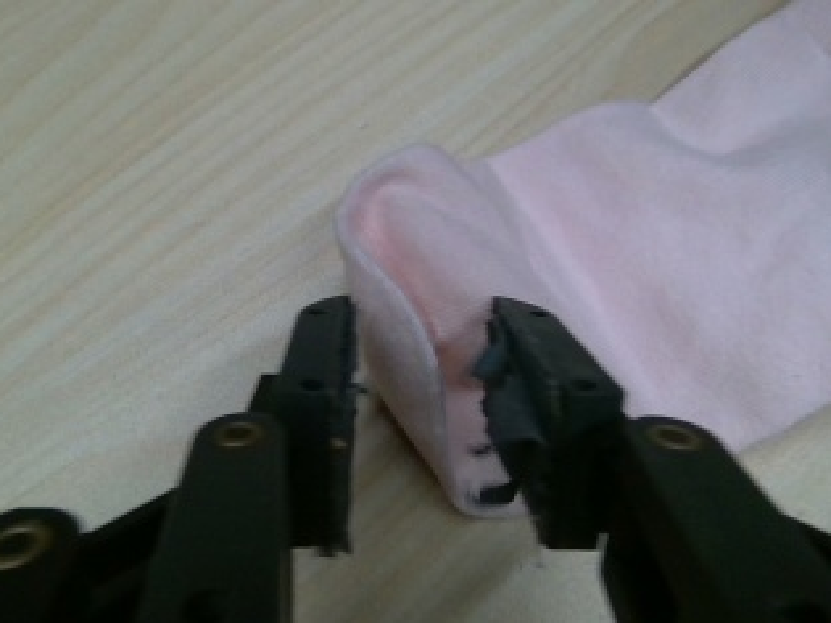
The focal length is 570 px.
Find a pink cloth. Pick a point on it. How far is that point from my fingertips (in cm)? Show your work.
Where the fingertips would meet: at (421, 355), depth ≈ 11.4 cm
Pink cloth: at (703, 217), depth ≈ 11.1 cm
Forward = object depth − fingertip depth = 11.1 − 11.4 = -0.3 cm
Right of the fingertips ≈ 5.5 cm
Down from the fingertips ≈ -2.7 cm
Distance = √(forward² + right² + down²) = √((-0.3)² + 5.5² + (-2.7)²) = 6.1 cm
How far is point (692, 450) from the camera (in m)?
0.067
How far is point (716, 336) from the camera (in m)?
0.109
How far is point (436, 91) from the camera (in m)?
0.145
